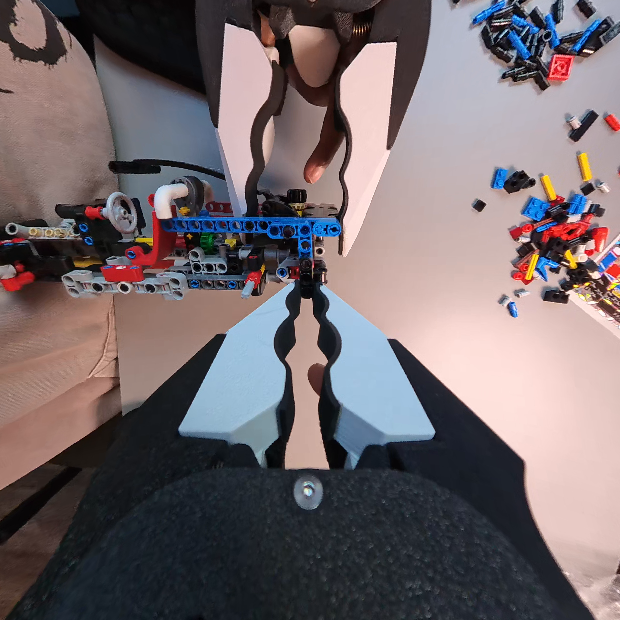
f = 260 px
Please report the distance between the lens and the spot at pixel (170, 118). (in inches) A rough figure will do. 9 in
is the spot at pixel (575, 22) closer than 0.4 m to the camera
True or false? true
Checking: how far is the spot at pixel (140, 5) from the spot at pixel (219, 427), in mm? 321 mm
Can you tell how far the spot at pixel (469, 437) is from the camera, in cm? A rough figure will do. 6 cm
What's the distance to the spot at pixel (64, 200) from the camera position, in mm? 201 mm
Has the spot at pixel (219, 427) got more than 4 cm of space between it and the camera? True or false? true
